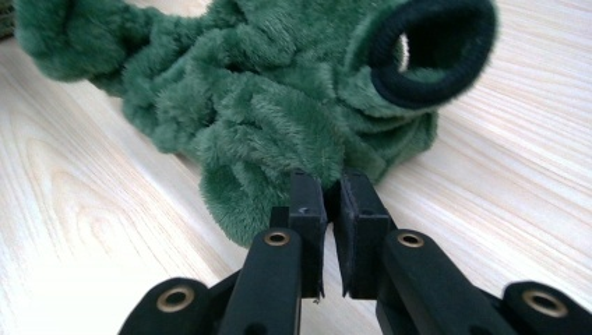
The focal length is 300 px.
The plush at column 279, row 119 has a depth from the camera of 9.9 centimetres.
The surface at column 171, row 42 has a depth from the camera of 16.3 centimetres.
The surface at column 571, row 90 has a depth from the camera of 21.6 centimetres.
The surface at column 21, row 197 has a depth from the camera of 17.9 centimetres.
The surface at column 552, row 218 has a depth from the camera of 15.9 centimetres.
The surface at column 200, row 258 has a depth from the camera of 15.3 centimetres.
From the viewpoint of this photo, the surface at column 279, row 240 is 7.0 centimetres away.
